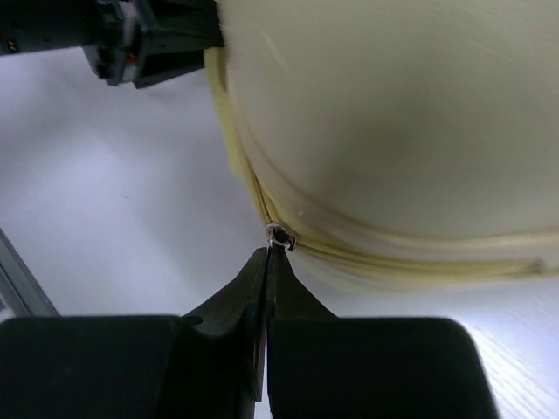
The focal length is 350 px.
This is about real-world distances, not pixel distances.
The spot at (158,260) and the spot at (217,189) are 7.0 cm apart.
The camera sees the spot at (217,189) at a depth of 27.4 cm.
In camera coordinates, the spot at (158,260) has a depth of 25.5 cm.
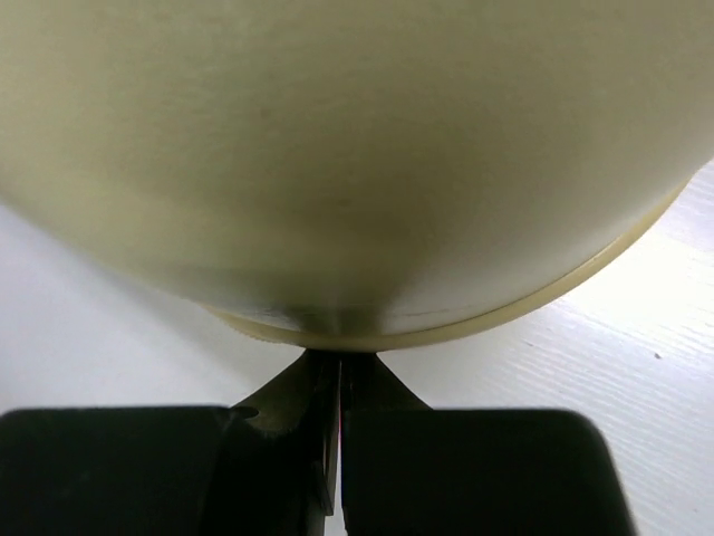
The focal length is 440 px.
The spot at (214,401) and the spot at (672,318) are 23.7 cm apart.
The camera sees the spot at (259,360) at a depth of 24.8 cm.
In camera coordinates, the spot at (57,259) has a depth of 29.6 cm.
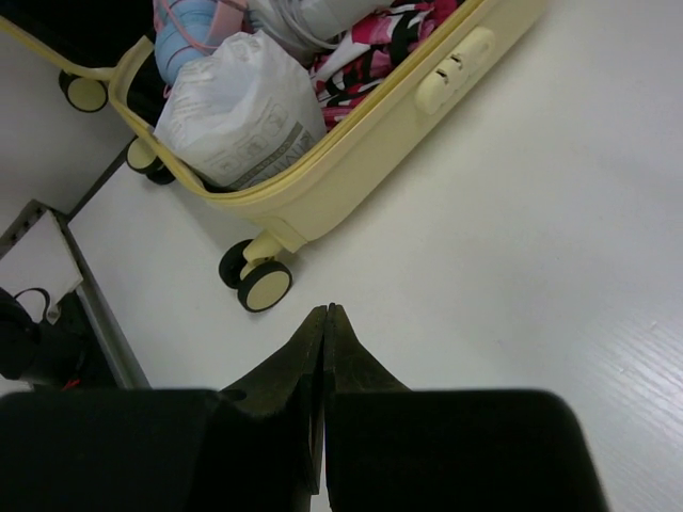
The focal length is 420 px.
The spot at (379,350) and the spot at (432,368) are 4.6 cm apart.
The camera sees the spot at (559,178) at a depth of 34.1 cm.
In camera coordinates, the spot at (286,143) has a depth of 33.7 cm.
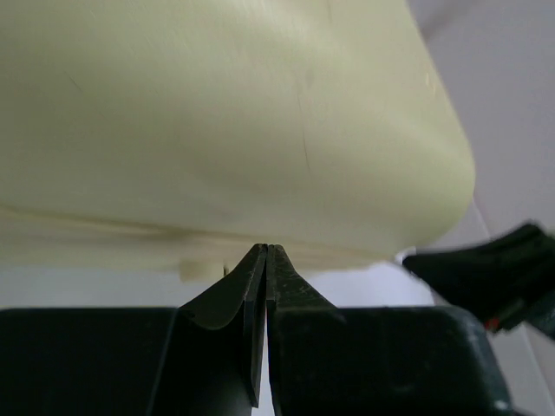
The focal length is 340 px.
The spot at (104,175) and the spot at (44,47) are 4.6 cm apart.
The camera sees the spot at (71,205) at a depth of 13.5 cm.
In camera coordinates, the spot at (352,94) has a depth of 17.6 cm.
